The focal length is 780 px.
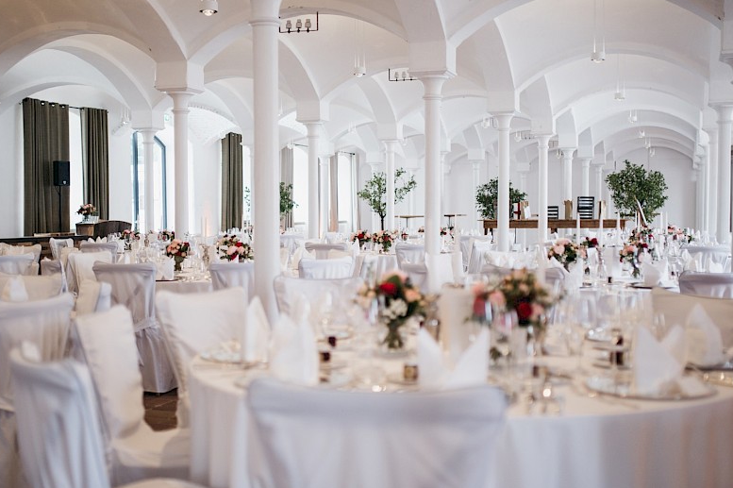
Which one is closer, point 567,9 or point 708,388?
point 708,388

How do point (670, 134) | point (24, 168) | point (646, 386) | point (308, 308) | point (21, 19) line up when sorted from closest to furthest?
point (646, 386) → point (308, 308) → point (21, 19) → point (24, 168) → point (670, 134)

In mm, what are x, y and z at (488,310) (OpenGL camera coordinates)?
(443, -241, -2870)

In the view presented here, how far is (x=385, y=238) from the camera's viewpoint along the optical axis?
38.6 ft

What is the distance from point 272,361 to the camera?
2.81 meters

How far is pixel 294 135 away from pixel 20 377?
23.3m

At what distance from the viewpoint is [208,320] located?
12.7 ft

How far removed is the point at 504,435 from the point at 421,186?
30.4m

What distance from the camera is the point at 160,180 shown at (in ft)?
70.9

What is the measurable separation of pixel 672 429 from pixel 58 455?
189 centimetres

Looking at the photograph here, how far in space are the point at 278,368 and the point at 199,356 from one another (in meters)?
0.69

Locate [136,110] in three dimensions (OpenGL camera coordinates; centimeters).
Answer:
(-485, 280, -1632)

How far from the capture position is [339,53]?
1437cm

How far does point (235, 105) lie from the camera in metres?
19.6

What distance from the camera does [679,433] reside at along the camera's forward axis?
8.19 feet

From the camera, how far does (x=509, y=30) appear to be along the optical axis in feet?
41.7

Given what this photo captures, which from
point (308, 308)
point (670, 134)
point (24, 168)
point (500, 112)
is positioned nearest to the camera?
point (308, 308)

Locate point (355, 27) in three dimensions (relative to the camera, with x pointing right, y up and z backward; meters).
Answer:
(-0.20, 3.80, -13.82)

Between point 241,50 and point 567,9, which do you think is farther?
point 241,50

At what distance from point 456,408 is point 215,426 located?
1.24m

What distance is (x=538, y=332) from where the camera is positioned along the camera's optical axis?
118 inches

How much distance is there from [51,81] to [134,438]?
14360mm

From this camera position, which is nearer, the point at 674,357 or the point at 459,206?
the point at 674,357
